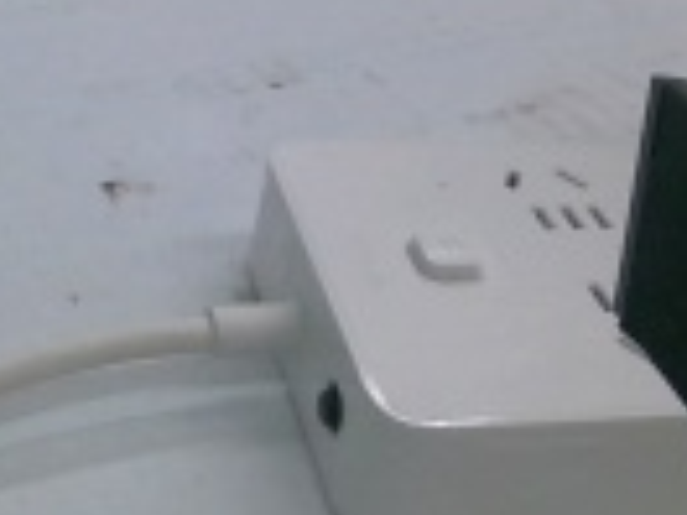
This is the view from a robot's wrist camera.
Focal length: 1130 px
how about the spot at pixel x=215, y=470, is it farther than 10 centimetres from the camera Yes.
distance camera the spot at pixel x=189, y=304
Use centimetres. 24.7 centimetres.
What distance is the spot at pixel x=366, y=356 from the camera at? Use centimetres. 19.9 centimetres.
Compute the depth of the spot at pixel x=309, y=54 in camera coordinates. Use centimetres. 35.1 centimetres.
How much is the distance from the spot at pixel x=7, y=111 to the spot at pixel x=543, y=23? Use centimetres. 19.4 centimetres.
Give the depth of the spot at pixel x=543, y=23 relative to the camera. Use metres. 0.399 metres.
